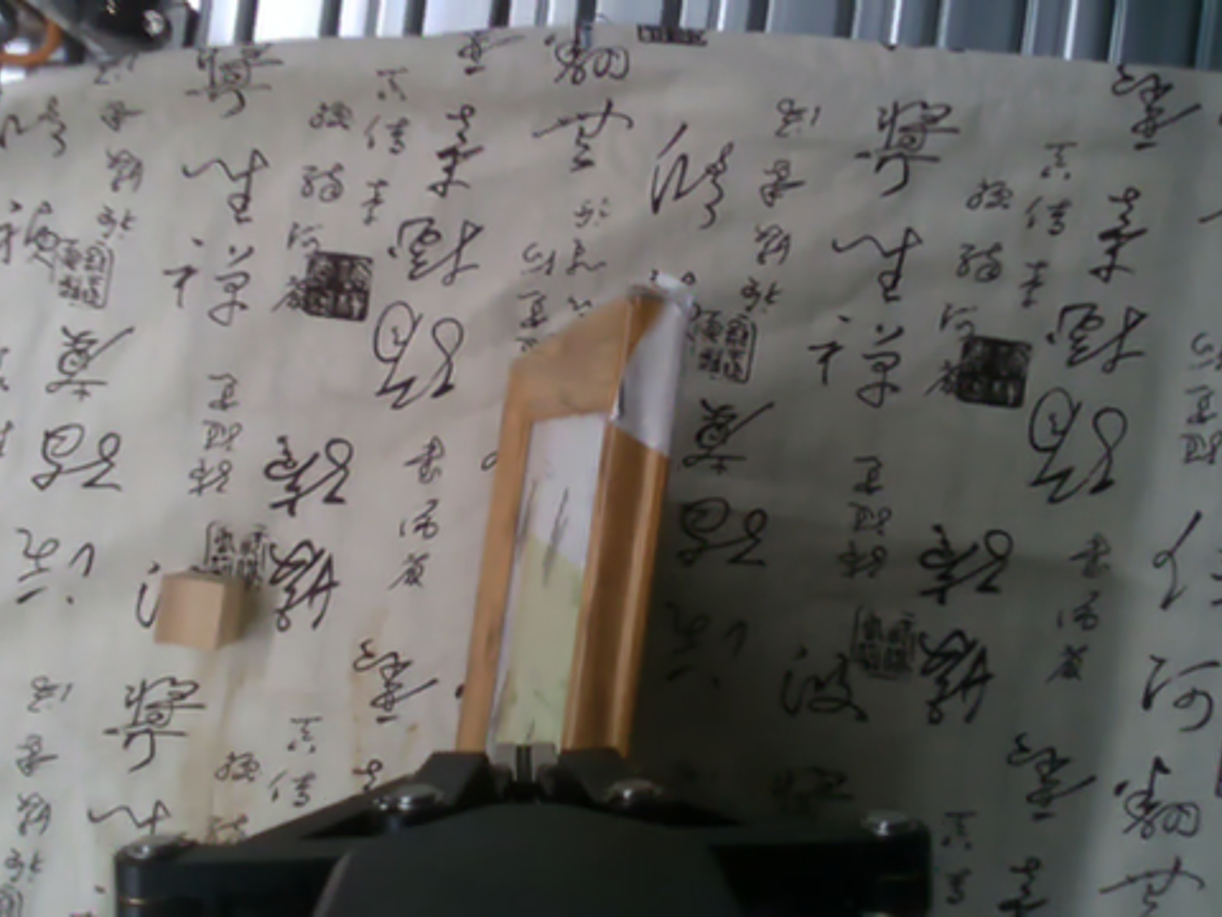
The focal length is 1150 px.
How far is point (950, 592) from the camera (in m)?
0.53
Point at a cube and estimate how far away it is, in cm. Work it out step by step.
Pixel: (199, 597)
Endpoints: (161, 605), (244, 616)
Size in the image = √((244 − 161)² + (616 − 605)²) = 84 px
Real size ≈ 3.7 cm
Distance from the camera = focal length × real size / size in the image = 1150 × 3.7 / 84 = 50.7 cm
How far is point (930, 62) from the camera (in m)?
0.53
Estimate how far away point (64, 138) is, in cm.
54.5
